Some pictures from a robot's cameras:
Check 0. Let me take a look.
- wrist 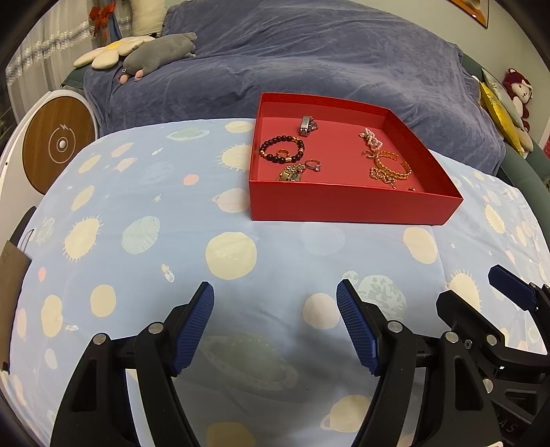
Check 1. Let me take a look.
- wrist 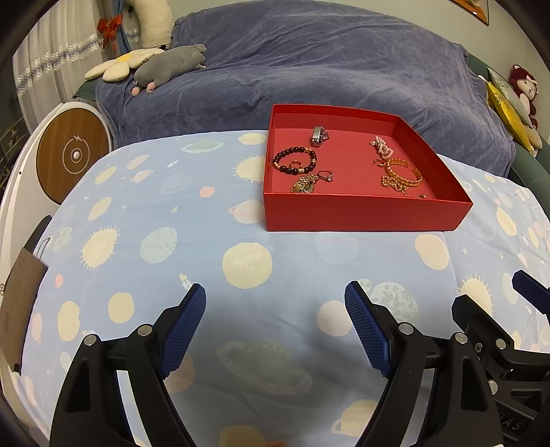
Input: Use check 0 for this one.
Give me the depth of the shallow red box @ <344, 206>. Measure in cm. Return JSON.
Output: {"estimate_cm": 18.9}
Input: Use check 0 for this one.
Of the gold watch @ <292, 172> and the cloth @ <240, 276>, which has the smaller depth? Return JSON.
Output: {"estimate": "cloth"}
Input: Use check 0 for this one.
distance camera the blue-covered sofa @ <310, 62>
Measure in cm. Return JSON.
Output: {"estimate_cm": 69.4}
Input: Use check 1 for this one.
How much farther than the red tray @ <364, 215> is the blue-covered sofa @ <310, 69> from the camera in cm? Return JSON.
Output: {"estimate_cm": 55.1}
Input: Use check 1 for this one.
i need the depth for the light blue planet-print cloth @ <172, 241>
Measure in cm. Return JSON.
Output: {"estimate_cm": 20.7}
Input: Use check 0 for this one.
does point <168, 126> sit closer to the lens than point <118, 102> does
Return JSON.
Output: {"estimate": true}
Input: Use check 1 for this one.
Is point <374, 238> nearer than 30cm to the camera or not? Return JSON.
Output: {"estimate": true}
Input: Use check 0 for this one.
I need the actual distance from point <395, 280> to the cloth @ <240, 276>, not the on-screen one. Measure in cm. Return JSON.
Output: {"estimate_cm": 13.9}
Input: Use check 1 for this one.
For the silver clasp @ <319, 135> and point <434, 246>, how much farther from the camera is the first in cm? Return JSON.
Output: {"estimate_cm": 10.9}
